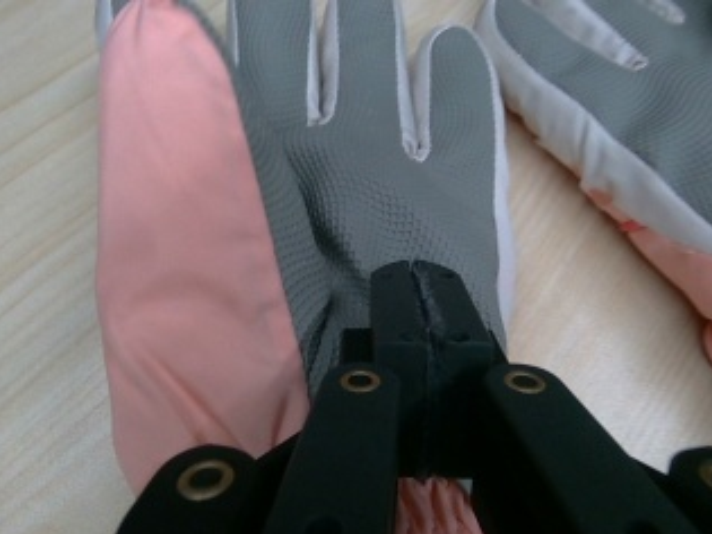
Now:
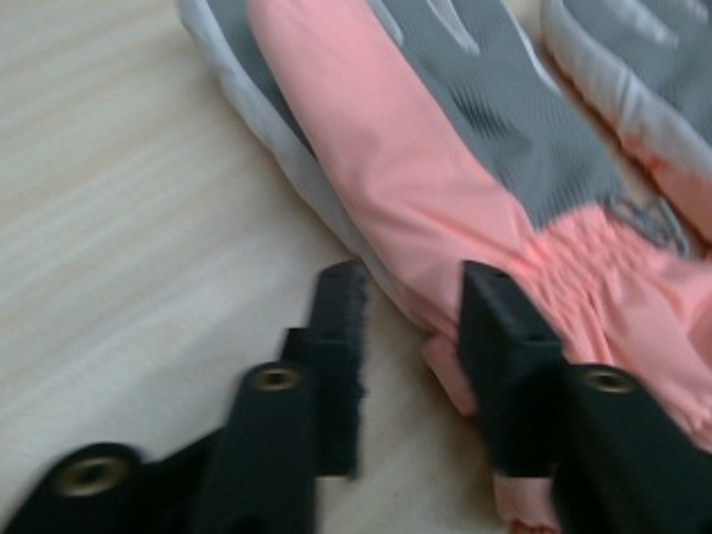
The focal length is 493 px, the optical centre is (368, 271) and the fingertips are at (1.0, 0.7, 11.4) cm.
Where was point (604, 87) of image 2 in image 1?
[559, 133]
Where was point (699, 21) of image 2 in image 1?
[673, 22]
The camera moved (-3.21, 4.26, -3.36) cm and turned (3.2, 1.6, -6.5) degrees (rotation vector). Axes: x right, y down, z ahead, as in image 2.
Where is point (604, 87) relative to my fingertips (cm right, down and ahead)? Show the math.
Same point in image 1: (559, 133)
Lens distortion: small
Without the rotation = (559, 133) rotated by (-3.2, -1.6, 6.5) degrees = (554, 185)
Shift in y = 185 - 87 = 98 px
Pixels from centre = 185 - 271 = -86 px
Depth = (focal length · move down - pixels from centre · move ahead) / shift = (493 · 4.26 - (-86) · (-3.36)) / 98 = (2100.18 - 288.96) / 98 = 1811.22 / 98 = 18.5 cm
Right of the camera = (x - centre x) · depth / focal length = (604 - 368) · 18.5 / 493 = 8.9 cm
Down from the camera = (y - centre y) · depth / focal length = (87 - 271) · 18.5 / 493 = -6.9 cm
From the fingertips = (right, down, depth) - fingertips = (8.9, -6.9, 18.5) - (1.0, 0.7, 11.4) = (7.9, -7.6, 7.1) cm
Between the fingers? no
